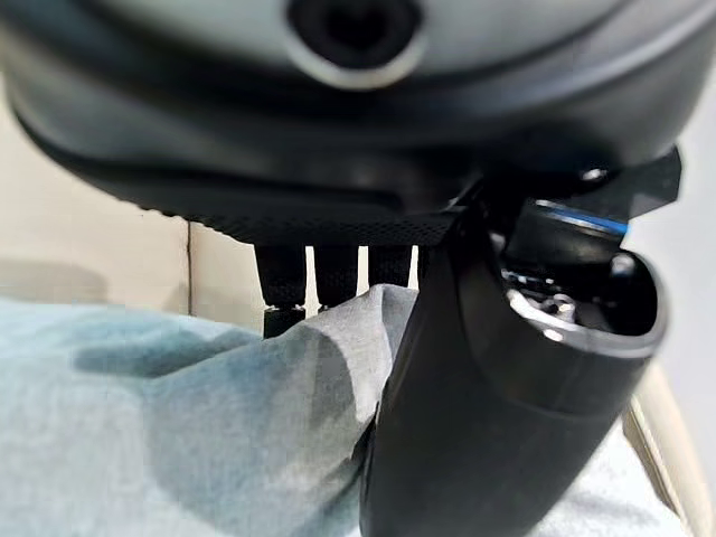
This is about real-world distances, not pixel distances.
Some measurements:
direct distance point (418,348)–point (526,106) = 4.4 cm
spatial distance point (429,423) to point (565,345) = 3.2 cm
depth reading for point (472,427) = 6.1 cm
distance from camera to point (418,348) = 6.7 cm
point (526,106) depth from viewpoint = 4.4 cm
